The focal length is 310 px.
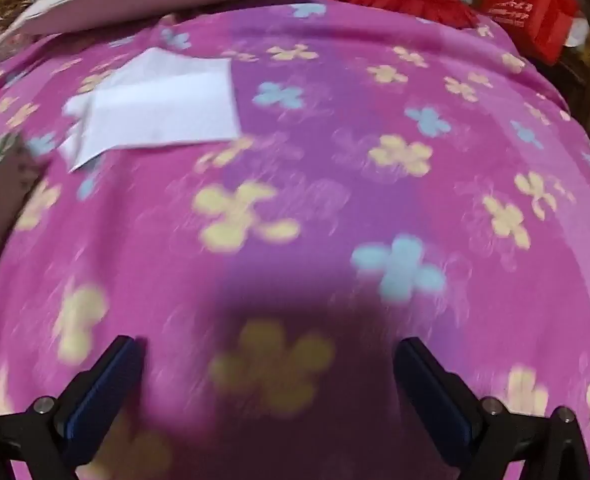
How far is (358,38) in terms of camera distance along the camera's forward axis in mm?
273

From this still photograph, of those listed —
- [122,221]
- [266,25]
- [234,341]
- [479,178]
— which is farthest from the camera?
[266,25]

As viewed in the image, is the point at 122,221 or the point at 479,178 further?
the point at 479,178

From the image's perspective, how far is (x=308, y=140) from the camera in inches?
7.04

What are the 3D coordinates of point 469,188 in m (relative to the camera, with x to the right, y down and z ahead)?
(0.111, -0.033, 0.171)

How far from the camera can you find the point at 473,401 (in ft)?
0.220

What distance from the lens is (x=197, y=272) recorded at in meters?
0.128

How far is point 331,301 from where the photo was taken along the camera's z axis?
0.126 meters

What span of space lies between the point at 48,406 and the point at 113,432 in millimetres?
45

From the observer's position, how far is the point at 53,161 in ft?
0.530

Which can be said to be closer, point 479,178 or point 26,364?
point 26,364

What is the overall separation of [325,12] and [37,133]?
1.007 ft

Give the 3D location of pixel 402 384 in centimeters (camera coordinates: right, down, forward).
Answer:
(4.1, 5.3, 10.0)

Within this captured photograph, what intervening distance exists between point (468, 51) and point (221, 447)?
0.427m

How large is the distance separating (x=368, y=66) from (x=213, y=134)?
173 millimetres

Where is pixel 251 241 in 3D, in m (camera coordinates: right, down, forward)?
(-0.020, 0.001, 0.138)

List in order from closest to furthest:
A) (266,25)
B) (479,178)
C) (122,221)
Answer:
(122,221) → (479,178) → (266,25)

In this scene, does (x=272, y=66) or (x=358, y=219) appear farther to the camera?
(x=272, y=66)

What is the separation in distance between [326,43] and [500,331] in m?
0.290

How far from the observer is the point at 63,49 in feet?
0.957

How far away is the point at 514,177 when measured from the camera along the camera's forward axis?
0.184m

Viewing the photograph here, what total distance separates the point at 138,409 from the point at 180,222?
88 mm

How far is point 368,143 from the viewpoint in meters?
0.182
